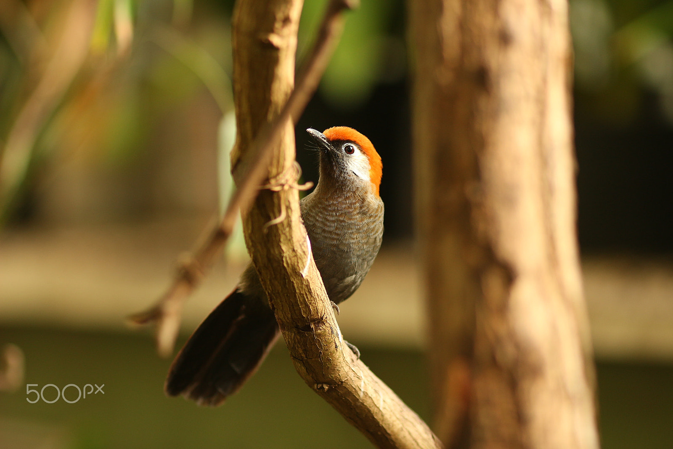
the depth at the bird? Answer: 0.542 metres
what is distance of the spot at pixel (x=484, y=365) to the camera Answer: 0.735 metres
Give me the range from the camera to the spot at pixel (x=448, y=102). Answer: 0.769 metres
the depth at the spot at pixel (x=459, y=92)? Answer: 0.757 metres
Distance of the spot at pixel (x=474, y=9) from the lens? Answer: 0.732 metres
